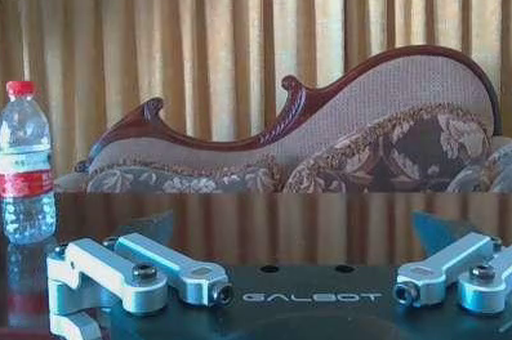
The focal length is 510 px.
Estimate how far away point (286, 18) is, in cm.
250.5
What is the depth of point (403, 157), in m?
1.71
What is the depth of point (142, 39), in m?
2.60
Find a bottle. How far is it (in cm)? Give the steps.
Position in the image: (22, 146)
Edges: (18, 81), (29, 243)
Apparent size = sqrt((29 - 18)^2 + (243 - 81)^2) = 162 px
Real size ≈ 20.6 cm
Depth = focal length * real size / apparent size = 510 * 20.6 / 162 = 64.9 cm
